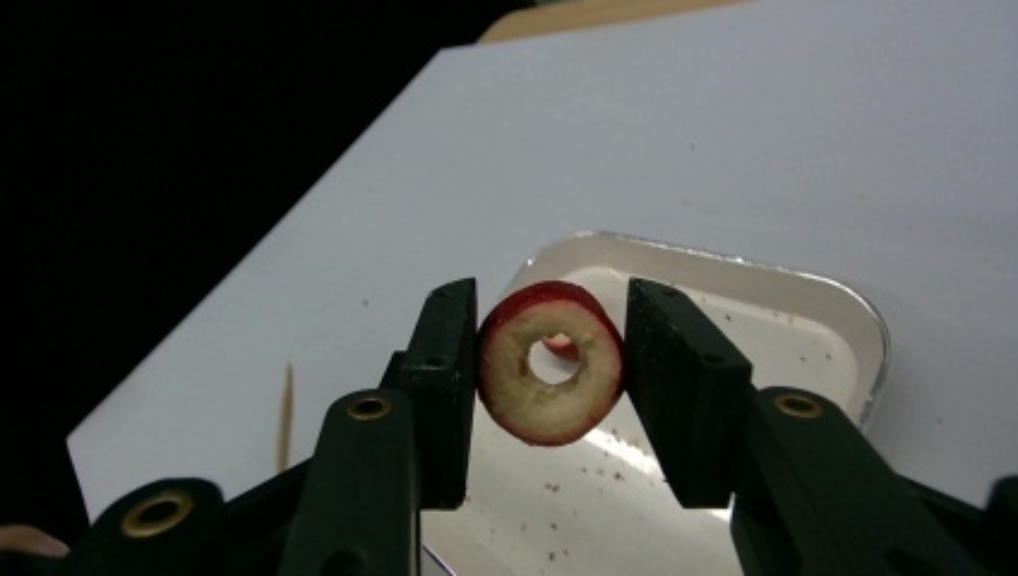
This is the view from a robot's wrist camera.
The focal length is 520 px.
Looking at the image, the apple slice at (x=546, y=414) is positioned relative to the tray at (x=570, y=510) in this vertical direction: up.
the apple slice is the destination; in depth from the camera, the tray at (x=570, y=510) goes closer
